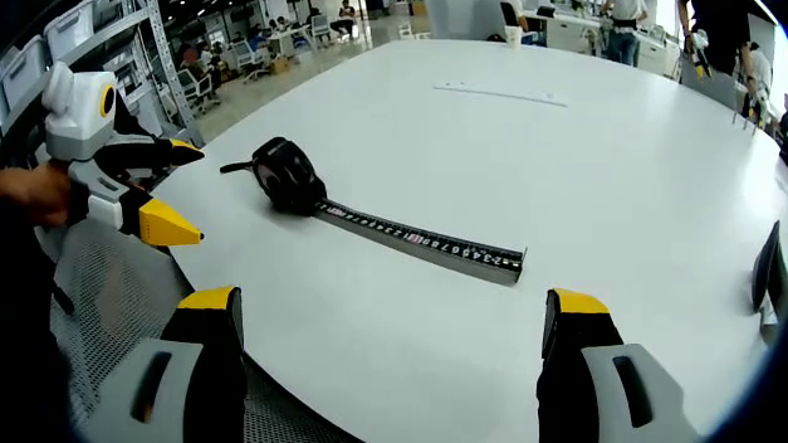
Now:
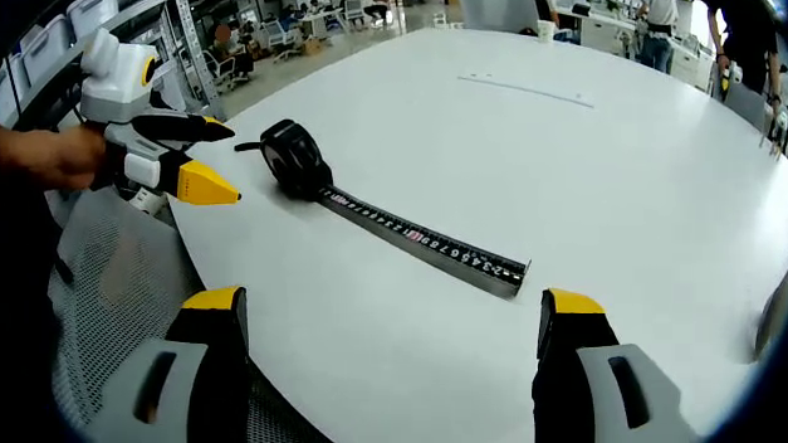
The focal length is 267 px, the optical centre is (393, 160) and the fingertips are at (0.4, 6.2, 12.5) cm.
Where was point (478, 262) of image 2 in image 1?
[478, 255]
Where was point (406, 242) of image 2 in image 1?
[406, 245]
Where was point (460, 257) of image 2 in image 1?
[461, 253]
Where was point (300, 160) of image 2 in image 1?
[296, 176]
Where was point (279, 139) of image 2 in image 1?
[273, 156]
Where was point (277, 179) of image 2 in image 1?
[269, 197]
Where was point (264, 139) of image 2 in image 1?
[256, 157]
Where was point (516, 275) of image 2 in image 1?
[515, 262]
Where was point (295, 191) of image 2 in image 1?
[290, 207]
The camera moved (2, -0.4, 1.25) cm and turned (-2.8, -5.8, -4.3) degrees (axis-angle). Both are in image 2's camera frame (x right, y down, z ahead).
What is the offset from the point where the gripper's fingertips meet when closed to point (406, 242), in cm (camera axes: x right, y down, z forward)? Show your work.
Same point in image 1: (406, 245)
Lens distortion: small
Without the rotation = (406, 245) rotated by (2.8, 5.8, 4.3) degrees = (427, 233)
Shift in x = 427 - 406 = 21 px
Pixels from centre = 427 - 393 = 34 px
Depth = (focal length · move right - pixels from centre · move ahead) / shift = (267 · 2 - 34 · 1.25) / 21 = (534 - 42.5) / 21 = 491.5 / 21 = 23.4 cm
Right of the camera ≈ 1.2 cm
Down from the camera ≈ 7.4 cm
Offset = (right, down, depth) - fingertips = (1.2, 7.4, 23.4) - (0.4, 6.2, 12.5) = (0.8, 1.2, 10.9) cm
Between the fingers? no
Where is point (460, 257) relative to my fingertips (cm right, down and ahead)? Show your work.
Same point in image 1: (461, 253)
Lens distortion: small
Without the rotation = (461, 253) rotated by (2.8, 5.8, 4.3) degrees = (482, 247)
Shift in x = 482 - 460 = 22 px
Pixels from centre = 482 - 393 = 89 px
Depth = (focal length · move right - pixels from centre · move ahead) / shift = (267 · 2 - 89 · 1.25) / 22 = (534 - 111.25) / 22 = 422.75 / 22 = 19.2 cm
Right of the camera ≈ 5.2 cm
Down from the camera ≈ 7.4 cm
Offset = (right, down, depth) - fingertips = (5.2, 7.4, 19.2) - (0.4, 6.2, 12.5) = (4.8, 1.2, 6.7) cm
Between the fingers? no
